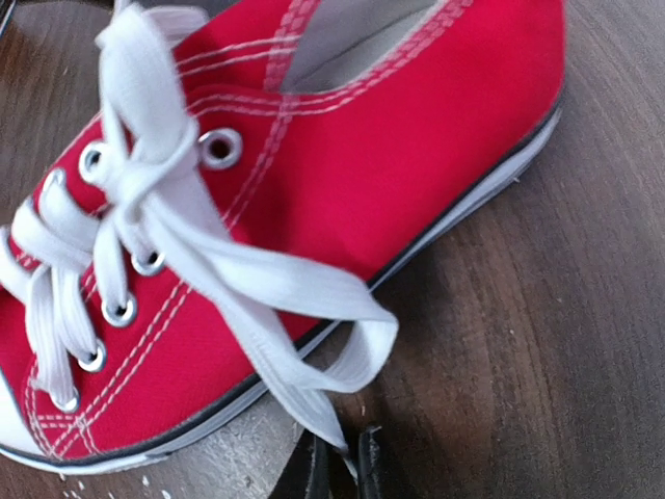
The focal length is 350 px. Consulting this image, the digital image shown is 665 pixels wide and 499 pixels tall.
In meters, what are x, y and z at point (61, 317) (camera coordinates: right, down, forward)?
(-0.070, 0.018, 0.069)

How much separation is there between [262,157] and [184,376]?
5.5 cm

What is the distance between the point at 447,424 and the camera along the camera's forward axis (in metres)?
0.09

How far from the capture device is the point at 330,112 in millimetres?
78

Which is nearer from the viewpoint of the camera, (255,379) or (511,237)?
(255,379)

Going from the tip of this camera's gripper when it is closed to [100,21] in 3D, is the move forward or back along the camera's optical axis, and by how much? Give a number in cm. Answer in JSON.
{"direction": "forward", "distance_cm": 6.6}

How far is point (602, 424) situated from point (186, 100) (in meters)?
0.15

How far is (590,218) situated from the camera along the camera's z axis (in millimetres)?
100

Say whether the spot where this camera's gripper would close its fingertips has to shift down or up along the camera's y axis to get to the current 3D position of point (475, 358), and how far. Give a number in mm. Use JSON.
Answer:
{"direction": "up", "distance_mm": 22}

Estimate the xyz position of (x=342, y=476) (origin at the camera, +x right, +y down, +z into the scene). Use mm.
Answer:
(1, 69, 91)

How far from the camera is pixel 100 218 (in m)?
0.07

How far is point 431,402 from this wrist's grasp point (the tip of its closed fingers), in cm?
2.7

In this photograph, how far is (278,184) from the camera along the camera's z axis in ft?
0.25

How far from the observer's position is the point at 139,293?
0.256 ft

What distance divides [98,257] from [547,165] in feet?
0.46

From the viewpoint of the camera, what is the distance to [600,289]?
9.4cm

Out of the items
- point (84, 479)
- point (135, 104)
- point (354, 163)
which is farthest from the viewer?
point (84, 479)

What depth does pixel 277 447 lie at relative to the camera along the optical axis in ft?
0.32

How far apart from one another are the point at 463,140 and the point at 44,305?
11.0 centimetres

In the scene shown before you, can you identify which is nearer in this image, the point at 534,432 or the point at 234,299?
the point at 234,299

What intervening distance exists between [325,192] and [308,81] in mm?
33

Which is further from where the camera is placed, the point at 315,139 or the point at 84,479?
the point at 84,479

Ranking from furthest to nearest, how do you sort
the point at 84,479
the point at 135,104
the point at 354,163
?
the point at 84,479
the point at 354,163
the point at 135,104

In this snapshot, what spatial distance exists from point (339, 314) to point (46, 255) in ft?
0.24

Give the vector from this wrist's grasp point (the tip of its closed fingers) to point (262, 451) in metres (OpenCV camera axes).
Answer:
(-0.025, 0.010, 0.004)

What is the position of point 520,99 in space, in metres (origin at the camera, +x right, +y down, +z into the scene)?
(0.043, -0.035, 0.070)

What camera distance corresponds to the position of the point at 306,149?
0.252 feet
